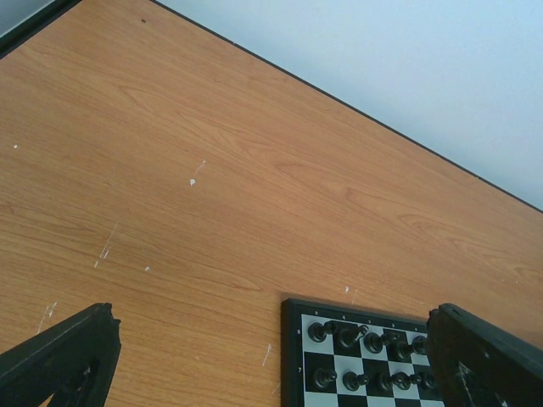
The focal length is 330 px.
<question>Which is closest to the camera between pixel (x=258, y=115) and pixel (x=297, y=348)? Answer in JSON.</question>
<answer>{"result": "pixel (x=297, y=348)"}</answer>
<question>Compared with pixel (x=378, y=287), is pixel (x=214, y=65) farther from the camera? Answer in JSON.</question>
<answer>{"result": true}</answer>
<question>Quick one: depth of pixel (x=514, y=303) (centimeters)? Answer in JSON.</question>
<answer>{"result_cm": 48.5}</answer>
<question>Is pixel (x=446, y=146) further back in the scene than pixel (x=336, y=108)? Answer in JSON.</question>
<answer>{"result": true}</answer>
<question>Please determine how far apart pixel (x=378, y=287) and pixel (x=336, y=108) are. (Unit: centimeters) Answer in JSON.</question>
<answer>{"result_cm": 30.8}</answer>
<question>Measure how far pixel (x=514, y=303) and pixel (x=297, y=348) are from each other. (Unit: centimeters) Answer in JSON.</question>
<answer>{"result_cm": 39.0}</answer>
